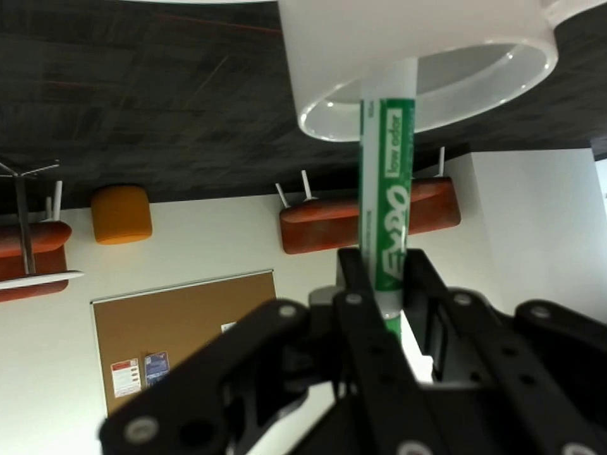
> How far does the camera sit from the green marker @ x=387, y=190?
0.5 ft
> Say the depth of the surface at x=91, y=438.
11.9 ft
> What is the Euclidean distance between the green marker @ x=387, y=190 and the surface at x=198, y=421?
0.3 ft
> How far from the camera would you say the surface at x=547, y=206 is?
15.9 ft
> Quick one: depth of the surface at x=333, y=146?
11.8 ft
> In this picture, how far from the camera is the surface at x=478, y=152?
14.8 ft
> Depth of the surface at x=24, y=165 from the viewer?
9.2 ft
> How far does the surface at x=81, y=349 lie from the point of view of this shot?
12.2 ft
